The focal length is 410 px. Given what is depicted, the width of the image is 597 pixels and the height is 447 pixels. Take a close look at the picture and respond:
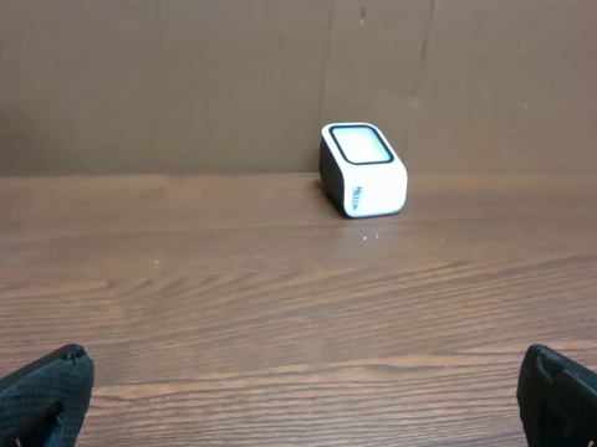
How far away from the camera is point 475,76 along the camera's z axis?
61.4cm

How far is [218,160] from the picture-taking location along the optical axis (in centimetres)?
62.2

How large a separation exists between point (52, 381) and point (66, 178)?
56.8 centimetres

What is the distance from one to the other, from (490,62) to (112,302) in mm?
608

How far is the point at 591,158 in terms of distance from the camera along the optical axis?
2.383ft

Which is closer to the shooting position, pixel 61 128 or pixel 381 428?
pixel 381 428

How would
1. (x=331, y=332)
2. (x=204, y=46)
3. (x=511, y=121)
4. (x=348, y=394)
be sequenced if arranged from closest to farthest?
1. (x=348, y=394)
2. (x=331, y=332)
3. (x=204, y=46)
4. (x=511, y=121)

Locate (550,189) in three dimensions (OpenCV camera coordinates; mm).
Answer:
(409, -56, 649)

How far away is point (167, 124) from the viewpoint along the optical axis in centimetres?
58.4

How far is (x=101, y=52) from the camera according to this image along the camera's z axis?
52.5 cm

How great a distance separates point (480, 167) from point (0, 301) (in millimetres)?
695

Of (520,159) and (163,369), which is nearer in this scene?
(163,369)

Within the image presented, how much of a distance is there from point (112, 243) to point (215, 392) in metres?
0.228

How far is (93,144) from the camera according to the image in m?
0.583

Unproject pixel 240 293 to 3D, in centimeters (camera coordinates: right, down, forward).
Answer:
(-5.4, 6.5, 37.7)

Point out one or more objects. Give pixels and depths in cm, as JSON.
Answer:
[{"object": "flat brown wall", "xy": [124, 75], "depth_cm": 54.3}]

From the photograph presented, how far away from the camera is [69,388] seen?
0.271 feet

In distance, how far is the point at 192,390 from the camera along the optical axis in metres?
0.283
